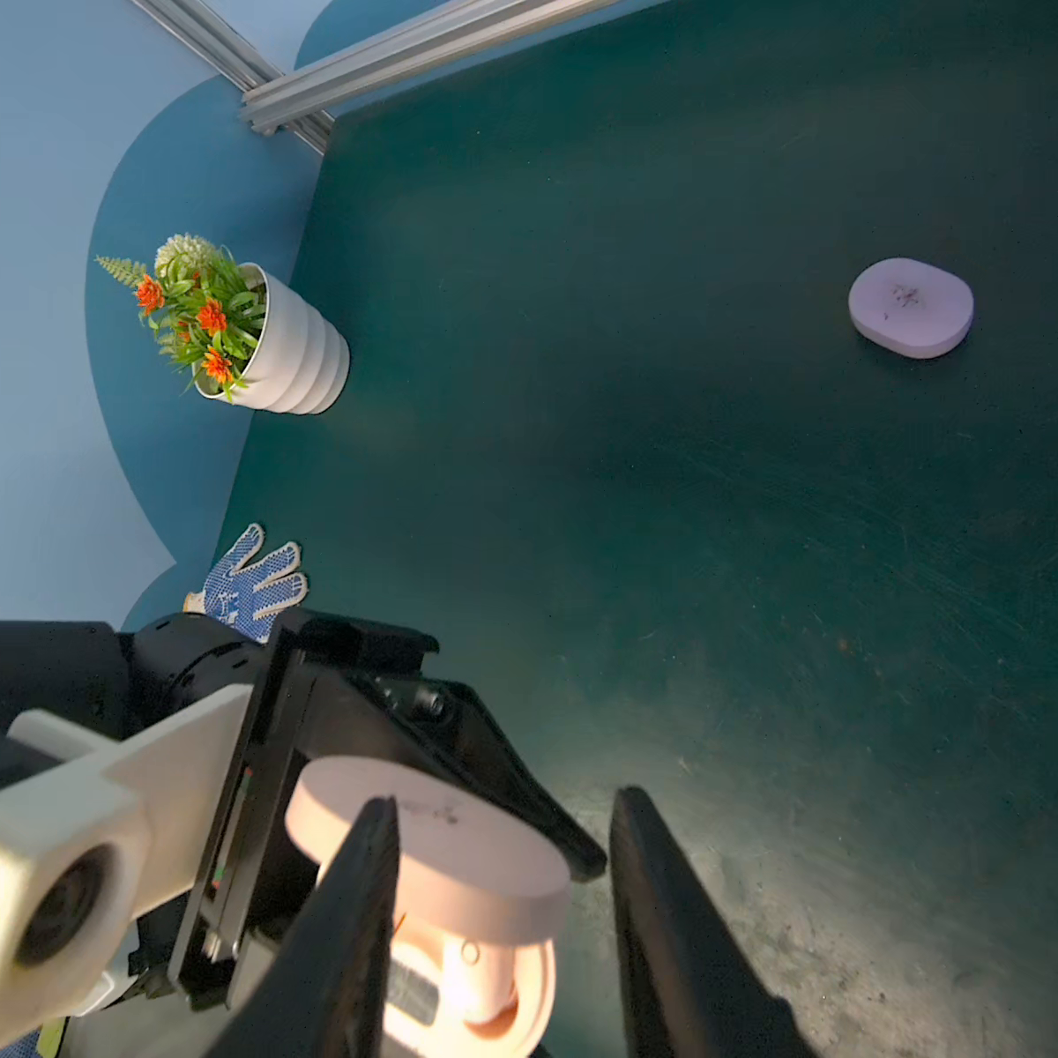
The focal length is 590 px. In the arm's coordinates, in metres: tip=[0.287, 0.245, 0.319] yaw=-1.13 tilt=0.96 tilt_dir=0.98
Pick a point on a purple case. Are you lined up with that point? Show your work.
Purple case: at (911, 307)
Where the gripper would land, going straight down: (805, 722)
Error right in the picture ≈ 0.087 m
Error up in the picture ≈ 0.199 m
Picture right, in the arm's axes = (cos(yaw), sin(yaw)) = (cos(-1.13), sin(-1.13)) = (0.427, -0.904)
Picture up, in the arm's axes = (-sin(yaw), cos(yaw)) = (0.904, 0.427)
Move = error right × picture right + error up × picture up = 0.087 × (0.427, -0.904) + 0.199 × (0.904, 0.427) = (0.217, 0.006) m
Target = tip + move = (0.287, 0.245) + (0.217, 0.006) = (0.504, 0.251) m
Distance to move = √(0.217² + 0.006²) = 0.217 m
Lined up (within 0.02 m)? 0.217 ≥ 0.02, so no
